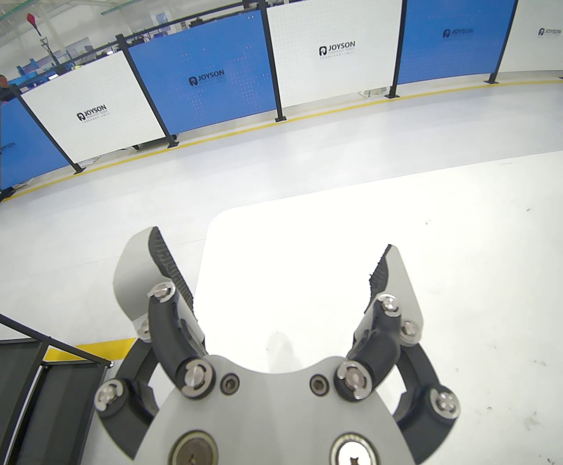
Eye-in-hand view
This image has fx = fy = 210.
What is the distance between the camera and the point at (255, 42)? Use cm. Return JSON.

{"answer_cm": 203}

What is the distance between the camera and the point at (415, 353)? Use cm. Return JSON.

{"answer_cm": 8}

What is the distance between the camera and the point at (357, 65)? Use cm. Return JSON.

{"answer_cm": 229}

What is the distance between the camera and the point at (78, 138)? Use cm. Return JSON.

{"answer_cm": 236}

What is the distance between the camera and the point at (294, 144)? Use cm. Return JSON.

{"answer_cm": 208}

